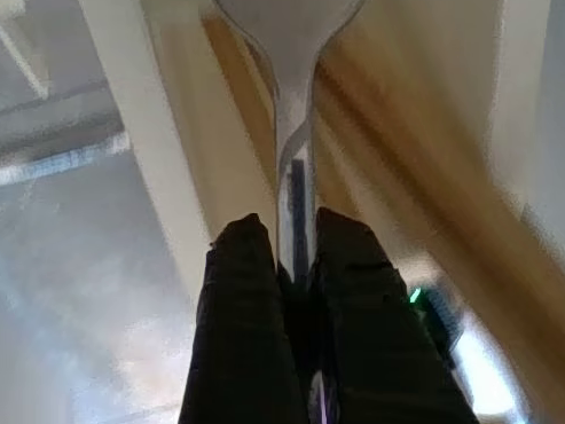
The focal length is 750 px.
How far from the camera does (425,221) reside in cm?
16.7

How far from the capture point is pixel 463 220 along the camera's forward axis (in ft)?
0.515

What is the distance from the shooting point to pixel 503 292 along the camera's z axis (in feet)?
0.498

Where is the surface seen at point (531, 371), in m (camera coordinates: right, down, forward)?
(0.050, 0.032, 0.151)

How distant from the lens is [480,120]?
163 millimetres

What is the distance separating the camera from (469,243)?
15.7 centimetres

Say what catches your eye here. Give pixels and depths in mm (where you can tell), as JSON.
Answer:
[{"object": "utensil cup", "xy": [520, 26]}, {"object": "chopsticks", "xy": [483, 305], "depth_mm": 158}]

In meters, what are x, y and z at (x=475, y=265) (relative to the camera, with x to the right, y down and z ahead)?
(0.040, 0.011, 0.156)

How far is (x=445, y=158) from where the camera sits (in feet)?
0.523

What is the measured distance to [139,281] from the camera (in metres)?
0.988

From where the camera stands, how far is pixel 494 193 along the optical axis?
155mm
